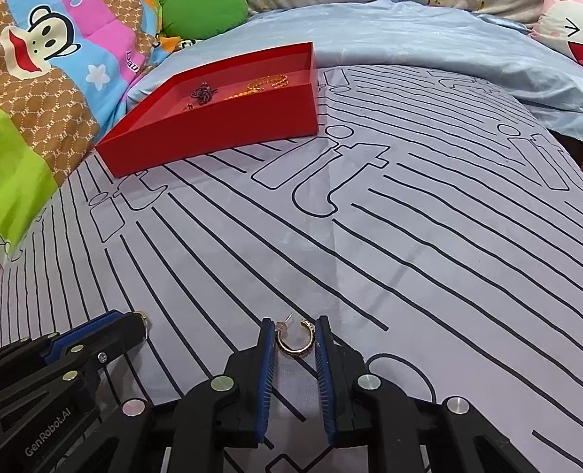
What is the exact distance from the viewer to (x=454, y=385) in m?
0.10

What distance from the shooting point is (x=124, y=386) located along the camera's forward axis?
0.13 metres

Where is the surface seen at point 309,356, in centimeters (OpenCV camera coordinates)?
(0.8, 5.4, 12.4)

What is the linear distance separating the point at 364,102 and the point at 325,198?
163 millimetres

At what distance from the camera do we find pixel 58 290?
0.19 meters

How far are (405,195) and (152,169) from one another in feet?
0.82

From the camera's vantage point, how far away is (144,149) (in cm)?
26.4

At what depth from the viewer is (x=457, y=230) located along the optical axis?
0.15 m

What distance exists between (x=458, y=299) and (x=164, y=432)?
5.36 inches

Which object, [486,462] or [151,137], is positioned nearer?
[486,462]

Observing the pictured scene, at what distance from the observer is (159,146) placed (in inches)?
10.29

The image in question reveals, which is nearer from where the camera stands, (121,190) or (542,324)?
(542,324)

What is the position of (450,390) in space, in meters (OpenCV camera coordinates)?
(0.068, 0.065, 0.098)

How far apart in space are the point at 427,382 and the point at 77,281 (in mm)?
256

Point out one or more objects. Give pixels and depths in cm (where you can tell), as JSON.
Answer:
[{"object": "red tray", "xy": [218, 138], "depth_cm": 25.7}, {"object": "cartoon quilt", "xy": [3, 118]}]

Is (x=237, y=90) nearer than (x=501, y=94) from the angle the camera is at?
No

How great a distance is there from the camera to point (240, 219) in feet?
0.64

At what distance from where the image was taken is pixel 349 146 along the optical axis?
0.23 m
